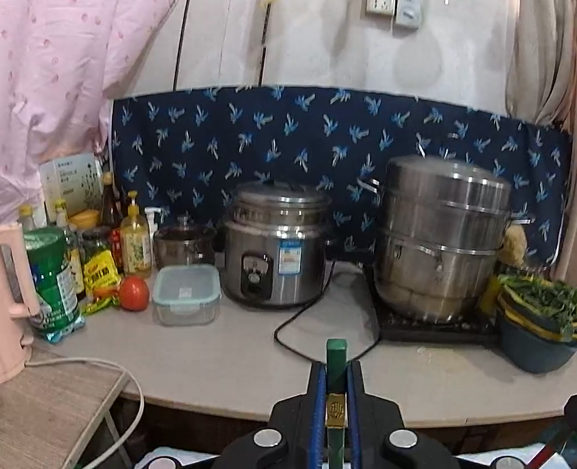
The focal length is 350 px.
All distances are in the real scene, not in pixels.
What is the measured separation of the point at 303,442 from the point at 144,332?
66.7 centimetres

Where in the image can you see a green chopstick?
(336, 455)

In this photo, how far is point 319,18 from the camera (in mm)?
941

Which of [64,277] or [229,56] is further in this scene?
[229,56]

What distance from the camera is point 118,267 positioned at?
847 millimetres

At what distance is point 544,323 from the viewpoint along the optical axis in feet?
1.641

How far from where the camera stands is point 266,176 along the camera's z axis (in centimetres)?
98.3

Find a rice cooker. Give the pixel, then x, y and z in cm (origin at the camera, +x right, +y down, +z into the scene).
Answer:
[273, 248], at (-3.0, 2.9, 71.6)

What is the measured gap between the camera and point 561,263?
80.6 centimetres

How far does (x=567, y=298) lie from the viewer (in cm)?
48.1

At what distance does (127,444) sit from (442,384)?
0.640 meters

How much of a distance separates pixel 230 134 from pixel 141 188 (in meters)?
0.345

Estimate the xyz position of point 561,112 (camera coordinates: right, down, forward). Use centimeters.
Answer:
(84.9, -43.8, 80.8)

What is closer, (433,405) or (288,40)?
(433,405)

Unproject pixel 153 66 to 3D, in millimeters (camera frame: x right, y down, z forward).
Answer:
(-469, -579, 1015)

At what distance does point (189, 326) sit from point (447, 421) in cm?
53.0

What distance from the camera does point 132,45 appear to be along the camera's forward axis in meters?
0.876

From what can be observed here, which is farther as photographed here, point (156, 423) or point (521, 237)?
point (521, 237)

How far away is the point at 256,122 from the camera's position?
0.938 metres

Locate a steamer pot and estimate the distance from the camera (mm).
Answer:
[441, 237], 596 mm

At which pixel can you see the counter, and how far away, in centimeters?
[222, 366], 57.0 centimeters
